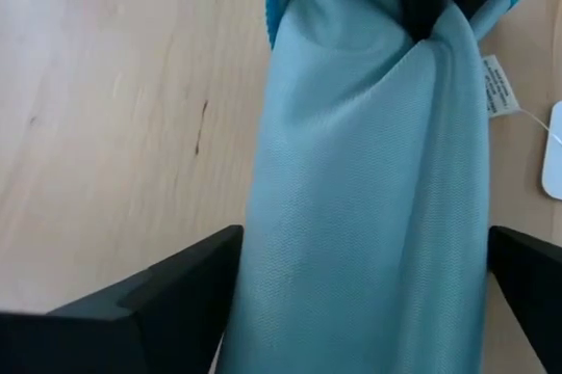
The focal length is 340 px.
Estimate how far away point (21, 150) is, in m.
0.119
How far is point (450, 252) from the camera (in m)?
0.092
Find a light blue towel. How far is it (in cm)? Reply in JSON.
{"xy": [360, 296], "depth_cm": 9.1}
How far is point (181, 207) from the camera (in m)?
0.112
